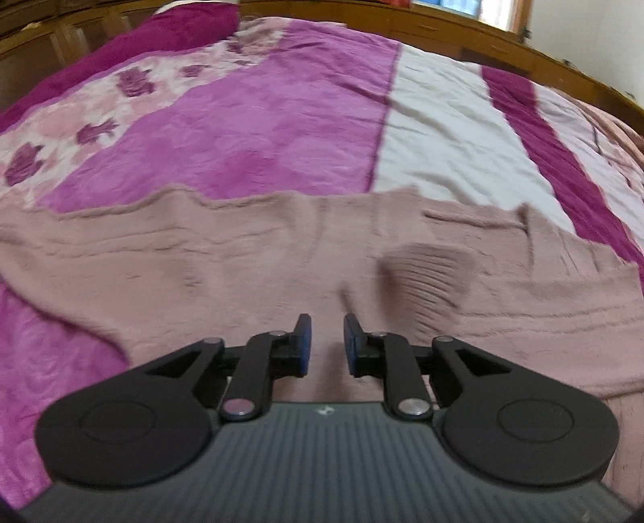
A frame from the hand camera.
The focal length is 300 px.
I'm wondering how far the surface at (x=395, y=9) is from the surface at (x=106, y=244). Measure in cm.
231.1
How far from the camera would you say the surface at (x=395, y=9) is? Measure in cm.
159.8
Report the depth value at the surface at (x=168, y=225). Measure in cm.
21.6
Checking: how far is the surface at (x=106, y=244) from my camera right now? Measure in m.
0.205
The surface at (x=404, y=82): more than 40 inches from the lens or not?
no
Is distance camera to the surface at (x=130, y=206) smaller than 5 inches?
no
